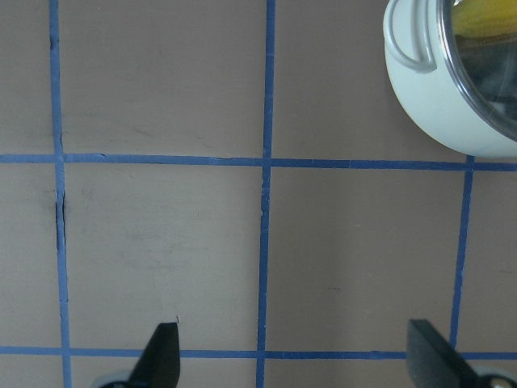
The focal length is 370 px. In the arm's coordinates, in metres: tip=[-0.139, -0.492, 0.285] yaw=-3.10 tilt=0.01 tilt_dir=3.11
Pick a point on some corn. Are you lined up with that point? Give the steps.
Corn: pixel (477, 18)
Where the gripper would land: (268, 218)
Gap right in the image ≈ 0.194 m
Gap up in the image ≈ 0.201 m
Image right, in the arm's axes = (cos(yaw), sin(yaw)) = (cos(-3.10), sin(-3.10)) = (-0.999, -0.042)
Image up, in the arm's axes = (-sin(yaw), cos(yaw)) = (0.042, -0.999)
Move = gap right × image right + gap up × image up = 0.194 × (-0.999, -0.042) + 0.201 × (0.042, -0.999) = (-0.185, -0.209) m
New position = tip + move = (-0.139, -0.492) + (-0.185, -0.209) = (-0.324, -0.701) m
Length of the move = √((-0.185)² + (-0.209)²) = 0.279 m
Lined up (within 0.02 m)? 0.279 ≥ 0.02, so no
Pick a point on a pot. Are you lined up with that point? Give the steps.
Pot: pixel (453, 77)
Where the gripper would land: (268, 218)
Gap right in the image ≈ 0.146 m
Gap up in the image ≈ 0.137 m
Image right, in the arm's axes = (cos(yaw), sin(yaw)) = (cos(-3.10), sin(-3.10)) = (-0.999, -0.042)
Image up, in the arm's axes = (-sin(yaw), cos(yaw)) = (0.042, -0.999)
Move = gap right × image right + gap up × image up = 0.146 × (-0.999, -0.042) + 0.137 × (0.042, -0.999) = (-0.140, -0.143) m
New position = tip + move = (-0.139, -0.492) + (-0.140, -0.143) = (-0.279, -0.635) m
Length of the move = √((-0.140)² + (-0.143)²) = 0.200 m
Lined up (within 0.02 m)? 0.200 ≥ 0.02, so no
